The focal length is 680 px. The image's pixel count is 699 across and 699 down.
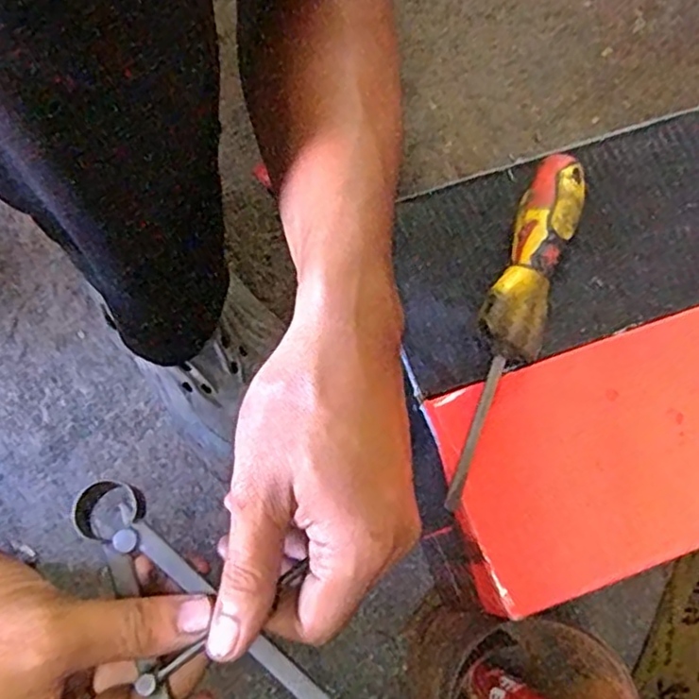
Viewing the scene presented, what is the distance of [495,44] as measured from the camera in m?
0.688

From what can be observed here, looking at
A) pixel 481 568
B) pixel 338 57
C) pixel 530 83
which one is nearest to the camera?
pixel 338 57

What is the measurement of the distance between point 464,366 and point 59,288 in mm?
393

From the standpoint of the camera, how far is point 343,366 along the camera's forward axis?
253mm

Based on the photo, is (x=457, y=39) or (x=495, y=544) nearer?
(x=495, y=544)

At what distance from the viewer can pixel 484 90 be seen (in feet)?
2.196

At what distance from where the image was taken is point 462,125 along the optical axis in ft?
2.156

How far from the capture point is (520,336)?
0.357m

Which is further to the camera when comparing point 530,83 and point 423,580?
point 530,83

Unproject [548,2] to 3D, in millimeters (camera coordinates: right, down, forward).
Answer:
(204, -356, 697)

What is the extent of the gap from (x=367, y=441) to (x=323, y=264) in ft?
0.233

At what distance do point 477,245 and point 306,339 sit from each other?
6.76 inches

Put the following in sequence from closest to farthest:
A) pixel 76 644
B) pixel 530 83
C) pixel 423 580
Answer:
pixel 76 644
pixel 423 580
pixel 530 83

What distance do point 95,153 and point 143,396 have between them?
214 millimetres

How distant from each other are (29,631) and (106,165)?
29.3cm

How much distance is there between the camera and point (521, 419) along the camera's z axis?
1.193ft

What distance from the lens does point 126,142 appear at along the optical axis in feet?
1.374

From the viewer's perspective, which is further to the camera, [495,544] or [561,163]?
[561,163]

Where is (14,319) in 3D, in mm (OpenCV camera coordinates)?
(-289, -26, 586)

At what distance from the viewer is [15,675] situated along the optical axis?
226 millimetres

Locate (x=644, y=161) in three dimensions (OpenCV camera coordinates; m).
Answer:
(0.179, -0.114, 0.413)

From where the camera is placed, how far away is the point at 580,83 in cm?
67.7

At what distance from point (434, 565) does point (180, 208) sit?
323mm
